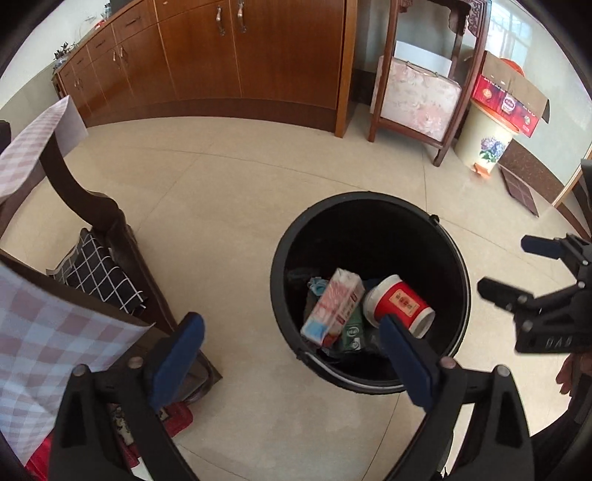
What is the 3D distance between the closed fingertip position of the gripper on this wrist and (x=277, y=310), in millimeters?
86

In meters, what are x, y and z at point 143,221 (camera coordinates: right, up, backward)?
(-0.446, 0.093, -0.581)

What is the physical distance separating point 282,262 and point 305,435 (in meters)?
0.351

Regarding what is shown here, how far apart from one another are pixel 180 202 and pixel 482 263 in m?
0.924

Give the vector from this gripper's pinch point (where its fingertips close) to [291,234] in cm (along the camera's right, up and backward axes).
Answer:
(0.2, 5.5, -12.3)

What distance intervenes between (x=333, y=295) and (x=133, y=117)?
1566 mm

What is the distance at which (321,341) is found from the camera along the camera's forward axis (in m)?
0.279

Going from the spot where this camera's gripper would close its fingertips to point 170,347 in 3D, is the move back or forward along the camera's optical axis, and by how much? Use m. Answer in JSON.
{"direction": "back", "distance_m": 0.056}

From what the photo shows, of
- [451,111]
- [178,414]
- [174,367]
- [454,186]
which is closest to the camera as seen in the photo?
[174,367]

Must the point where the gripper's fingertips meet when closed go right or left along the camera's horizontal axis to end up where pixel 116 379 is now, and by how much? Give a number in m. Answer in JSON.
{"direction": "left", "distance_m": 0.060}

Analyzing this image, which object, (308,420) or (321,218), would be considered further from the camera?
(308,420)

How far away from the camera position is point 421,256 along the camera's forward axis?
0.975 ft

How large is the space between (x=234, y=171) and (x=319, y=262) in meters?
0.450

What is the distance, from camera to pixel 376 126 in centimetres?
67.9

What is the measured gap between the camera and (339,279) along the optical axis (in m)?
0.317

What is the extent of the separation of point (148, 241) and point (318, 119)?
71.4cm

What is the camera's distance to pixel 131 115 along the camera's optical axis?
3.204 feet

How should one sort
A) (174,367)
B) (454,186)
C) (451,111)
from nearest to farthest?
(174,367) → (451,111) → (454,186)

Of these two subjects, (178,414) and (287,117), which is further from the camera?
(287,117)

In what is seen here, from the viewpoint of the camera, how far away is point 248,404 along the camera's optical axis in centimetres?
35.9

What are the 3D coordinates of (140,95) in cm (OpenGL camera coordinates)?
(-83.2, 87.5, -82.1)

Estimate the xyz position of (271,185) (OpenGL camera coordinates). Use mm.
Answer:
(-53, 190, -627)

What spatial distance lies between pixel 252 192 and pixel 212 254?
0.214m

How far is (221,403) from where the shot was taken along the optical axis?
1.172ft

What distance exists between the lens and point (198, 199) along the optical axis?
61.1 cm

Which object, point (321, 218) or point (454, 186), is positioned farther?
point (454, 186)

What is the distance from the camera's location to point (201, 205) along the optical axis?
59.9 cm
